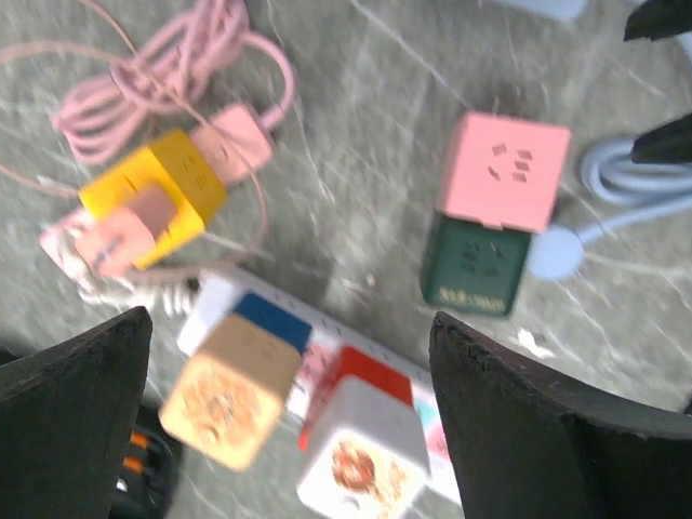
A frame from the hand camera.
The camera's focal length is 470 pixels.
Turning the photo upside down by spinning it 180 degrees, on which side would the socket block at [474, 262] appear, left or right?

left

Suppose a hand passes sideways just in front of the lens, blocking the plug at [223, 408] later than the socket block at [474, 262]. From which side, right or left, did it enter?

right

If this image were a map with north pointing down, which of the plug at [223, 408] or the socket block at [474, 262] would lie further north?

the plug

